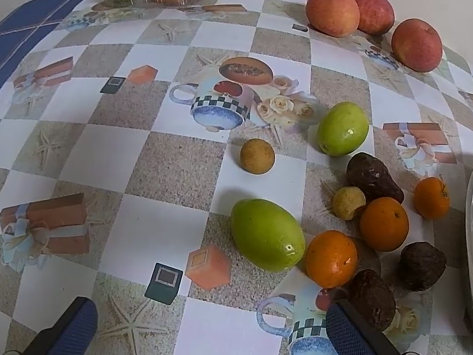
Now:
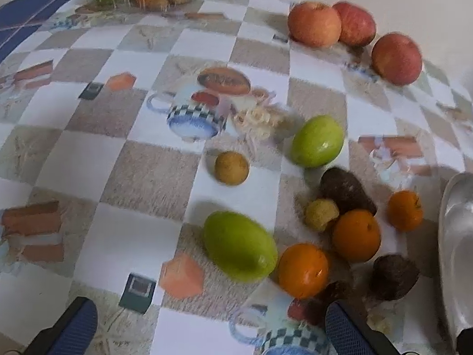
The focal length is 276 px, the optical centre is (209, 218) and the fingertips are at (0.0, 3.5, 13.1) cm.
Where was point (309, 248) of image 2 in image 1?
[337, 236]
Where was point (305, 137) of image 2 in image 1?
[329, 125]
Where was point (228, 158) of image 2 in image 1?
[253, 146]
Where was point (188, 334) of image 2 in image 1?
[214, 324]
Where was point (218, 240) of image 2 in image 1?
[245, 230]
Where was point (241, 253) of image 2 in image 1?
[268, 242]
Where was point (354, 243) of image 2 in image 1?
[381, 232]
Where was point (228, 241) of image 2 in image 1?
[255, 231]
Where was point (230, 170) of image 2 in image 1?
[255, 158]
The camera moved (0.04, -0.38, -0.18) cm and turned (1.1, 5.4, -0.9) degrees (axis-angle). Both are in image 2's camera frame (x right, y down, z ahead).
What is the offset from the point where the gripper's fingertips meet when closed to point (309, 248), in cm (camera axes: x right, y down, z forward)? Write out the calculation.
Match in image 1: (337, 236)
Lens distortion: too large to triangulate
Depth ≈ 16.9 cm
Right of the camera ≈ 6.5 cm
Down from the camera ≈ 1.9 cm
From the fingertips = (right, down, depth) - fingertips = (6.5, 1.9, 16.9) - (0.0, 3.5, 13.1) = (6.5, -1.6, 3.8) cm
Between the fingers? no
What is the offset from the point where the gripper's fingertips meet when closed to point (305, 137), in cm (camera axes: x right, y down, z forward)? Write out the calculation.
Match in image 1: (329, 125)
Lens distortion: too large to triangulate
Depth ≈ 19.8 cm
Right of the camera ≈ 7.5 cm
Down from the camera ≈ -6.3 cm
From the fingertips = (right, down, depth) - fingertips = (7.5, -6.3, 19.8) - (0.0, 3.5, 13.1) = (7.5, -9.8, 6.7) cm
Between the fingers? no
